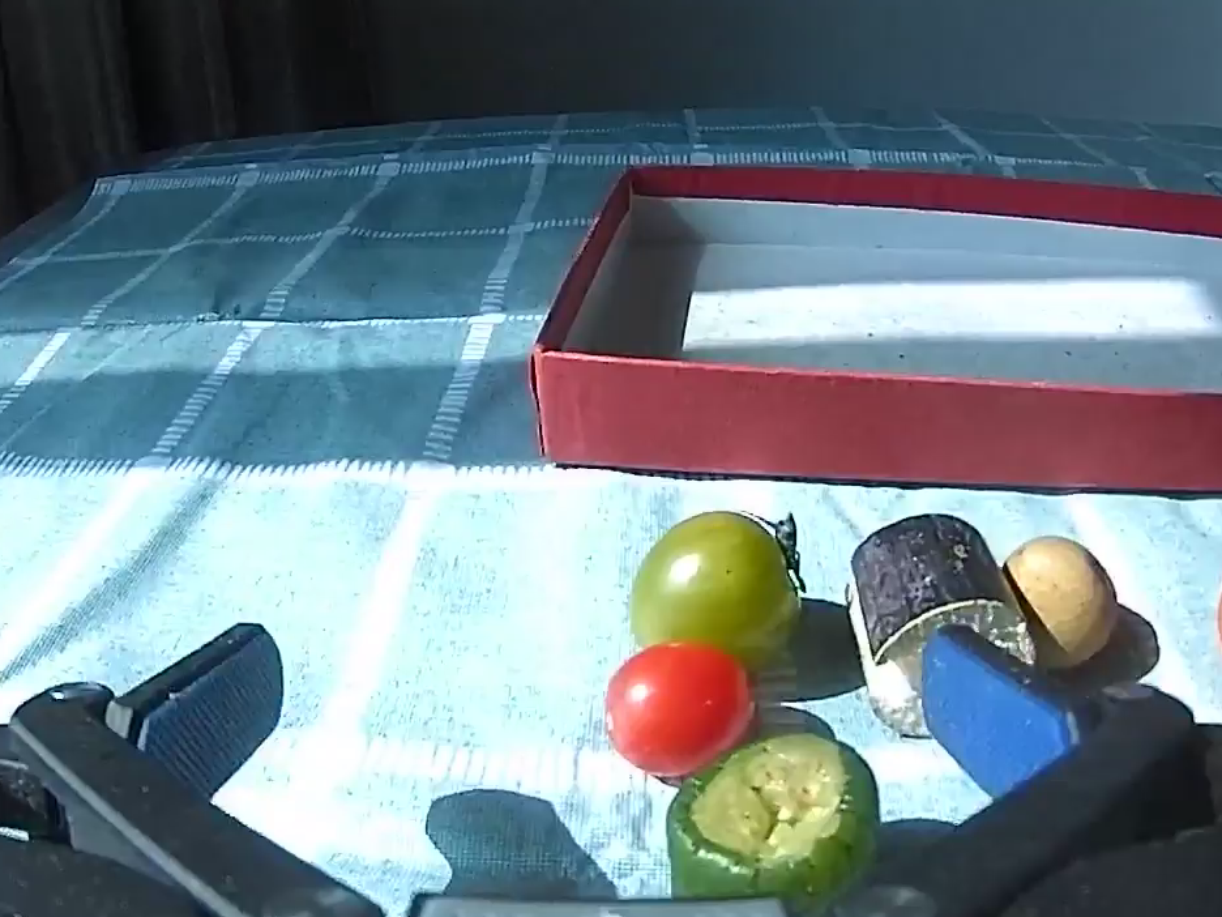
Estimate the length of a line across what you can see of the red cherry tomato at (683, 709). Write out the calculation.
Physical size ≈ 2.7 cm
Edges: (605, 709), (752, 709)
Size in pixels = 752 - 605 = 147 px
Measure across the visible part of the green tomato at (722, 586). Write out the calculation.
Physical size ≈ 3.3 cm
Edges: (639, 568), (800, 603)
Size in pixels = √((800 - 639)² + (603 - 568)²) = 165 px
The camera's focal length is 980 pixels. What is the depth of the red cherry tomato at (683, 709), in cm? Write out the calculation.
Distance = focal length × physical size / size in pixels = 980 × 2.7 / 147 = 18.0 cm
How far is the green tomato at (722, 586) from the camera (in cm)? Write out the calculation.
Distance = focal length × physical size / size in pixels = 980 × 3.3 / 165 = 19.6 cm
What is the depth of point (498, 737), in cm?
18.4
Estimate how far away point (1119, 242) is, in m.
0.388
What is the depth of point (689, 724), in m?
0.166
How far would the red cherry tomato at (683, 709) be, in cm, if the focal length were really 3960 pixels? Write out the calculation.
Distance = focal length × physical size / size in pixels = 3960 × 2.7 / 147 = 72.7 cm
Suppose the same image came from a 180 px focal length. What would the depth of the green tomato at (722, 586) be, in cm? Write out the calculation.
Distance = focal length × physical size / size in pixels = 180 × 3.3 / 165 = 3.6 cm
